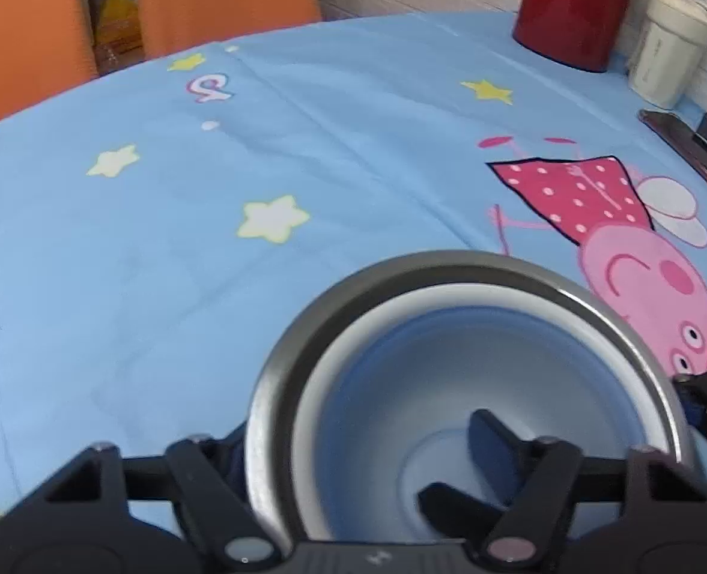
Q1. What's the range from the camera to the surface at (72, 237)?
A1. 217 millimetres.

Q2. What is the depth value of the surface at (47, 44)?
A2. 543 millimetres.

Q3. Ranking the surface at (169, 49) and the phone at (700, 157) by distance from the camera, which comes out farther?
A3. The surface at (169, 49).

